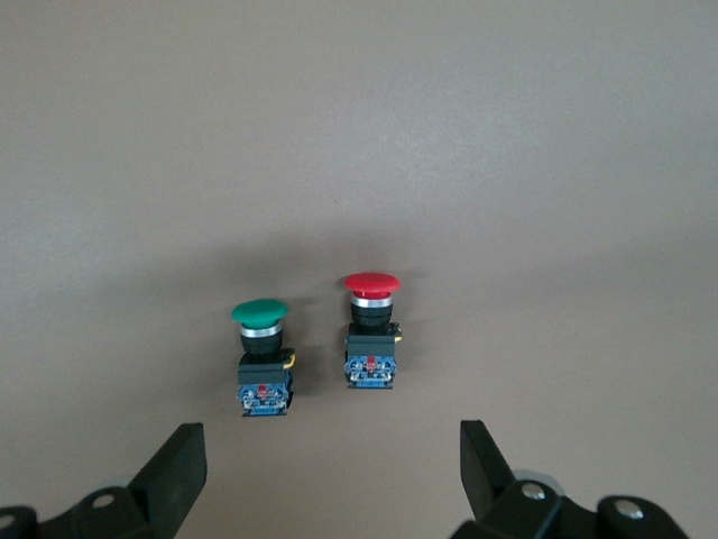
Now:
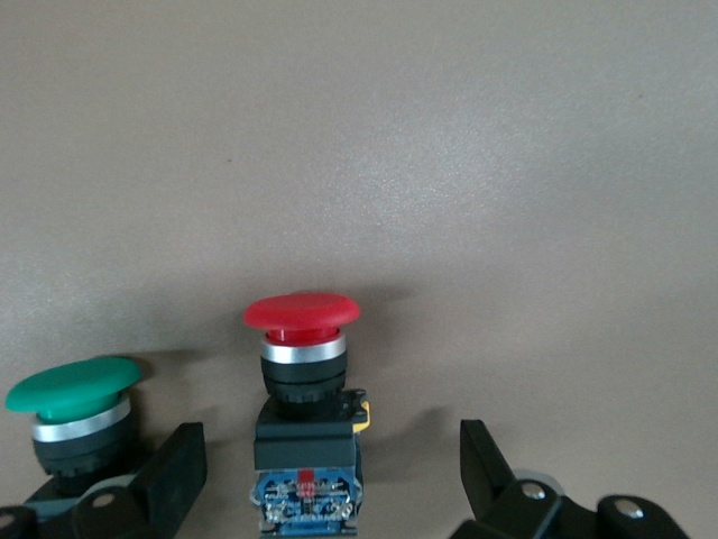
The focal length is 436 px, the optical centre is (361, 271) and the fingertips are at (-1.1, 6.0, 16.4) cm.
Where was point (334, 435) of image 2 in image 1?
[385, 341]
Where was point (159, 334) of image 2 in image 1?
[293, 289]
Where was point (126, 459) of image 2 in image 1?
[278, 350]
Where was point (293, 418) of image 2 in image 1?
[365, 333]
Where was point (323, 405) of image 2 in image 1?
[380, 328]
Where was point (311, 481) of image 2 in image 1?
[373, 362]
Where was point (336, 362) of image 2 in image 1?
[387, 308]
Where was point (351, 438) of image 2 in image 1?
[393, 343]
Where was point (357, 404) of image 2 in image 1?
[395, 329]
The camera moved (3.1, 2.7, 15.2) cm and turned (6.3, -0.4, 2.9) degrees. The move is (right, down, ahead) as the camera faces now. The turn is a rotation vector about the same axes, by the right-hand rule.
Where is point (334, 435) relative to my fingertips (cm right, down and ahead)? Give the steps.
In image 1: (385, 341)
Lens distortion: small
Without the rotation = (385, 341) rotated by (-6.3, 0.4, -2.9) degrees = (394, 390)
Disparity in x = 394 − 334 = 60 px
Pixels from centre = 394 − 361 = 33 px
Depth = (focal length × move right − pixels from centre × move ahead) ÷ disparity = (436 × 3.1 − 33 × 15.2) ÷ 60 = (1351.6 − 501.6) ÷ 60 = 850 ÷ 60 = 14.2 cm
Right of the camera = (x − centre x) × depth ÷ focal length = (334 − 361) × 14.2 ÷ 436 = -0.9 cm
Down from the camera = (y − centre y) × depth ÷ focal length = (435 − 271) × 14.2 ÷ 436 = 5.3 cm
From the fingertips = (right, down, depth) − fingertips = (-0.9, 5.3, 14.2) − (-1.1, 6.0, 16.4) = (0.2, -0.7, -2.2) cm
Between the fingers? yes
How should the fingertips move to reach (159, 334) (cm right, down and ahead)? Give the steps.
In image 1: (293, 289)
Lens distortion: small
Without the rotation = (293, 289) rotated by (-6.3, 0.4, -2.9) degrees = (298, 341)
Disparity in x = 298 − 159 = 139 px
Pixels from centre = 298 − 361 = -63 px
Depth = (focal length × move right − pixels from centre × move ahead) ÷ disparity = (436 × 3.1 − (-63) × 15.2) ÷ 139 = (1351.6 − (-957.6)) ÷ 139 = 2309.2 ÷ 139 = 16.6 cm
Right of the camera = (x − centre x) × depth ÷ focal length = (159 − 361) × 16.6 ÷ 436 = -7.7 cm
Down from the camera = (y − centre y) × depth ÷ focal length = (334 − 271) × 16.6 ÷ 436 = 2.4 cm
From the fingertips = (right, down, depth) − fingertips = (-7.7, 2.4, 16.6) − (-1.1, 6.0, 16.4) = (-6.6, -3.6, 0.2) cm
Between the fingers? no
